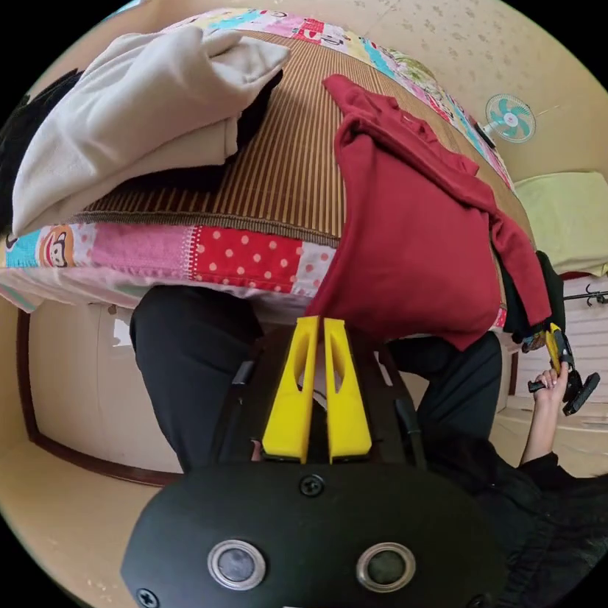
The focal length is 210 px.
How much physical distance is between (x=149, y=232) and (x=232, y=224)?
9.0 cm

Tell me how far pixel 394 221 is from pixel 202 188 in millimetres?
236

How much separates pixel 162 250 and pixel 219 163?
0.330 ft

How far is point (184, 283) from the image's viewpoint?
8.23 inches

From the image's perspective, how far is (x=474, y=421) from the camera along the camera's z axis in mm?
308

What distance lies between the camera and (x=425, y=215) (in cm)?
28.7

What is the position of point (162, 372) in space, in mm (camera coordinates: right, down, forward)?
(-145, 64, 176)

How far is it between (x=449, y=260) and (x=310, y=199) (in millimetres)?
247

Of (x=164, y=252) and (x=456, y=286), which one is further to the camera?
(x=456, y=286)

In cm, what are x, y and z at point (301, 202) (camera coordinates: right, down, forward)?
(-0.4, -11.5, 22.2)

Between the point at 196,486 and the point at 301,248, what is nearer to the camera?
the point at 196,486

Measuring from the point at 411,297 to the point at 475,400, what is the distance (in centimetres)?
32.2

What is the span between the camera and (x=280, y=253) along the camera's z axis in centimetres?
21.4

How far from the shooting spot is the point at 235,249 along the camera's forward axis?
0.664 feet

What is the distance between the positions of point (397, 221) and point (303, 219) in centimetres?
13.5

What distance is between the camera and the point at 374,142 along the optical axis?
0.270 m

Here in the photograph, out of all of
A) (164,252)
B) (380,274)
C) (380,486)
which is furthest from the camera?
(380,274)

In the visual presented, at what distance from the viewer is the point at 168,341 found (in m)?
0.186

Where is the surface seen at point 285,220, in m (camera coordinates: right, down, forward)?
(-0.020, -0.089, 0.213)

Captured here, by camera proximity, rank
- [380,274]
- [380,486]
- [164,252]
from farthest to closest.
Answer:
[380,274] → [164,252] → [380,486]

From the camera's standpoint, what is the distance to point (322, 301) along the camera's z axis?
240 millimetres

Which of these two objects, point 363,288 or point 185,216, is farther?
point 363,288

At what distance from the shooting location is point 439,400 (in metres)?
0.394
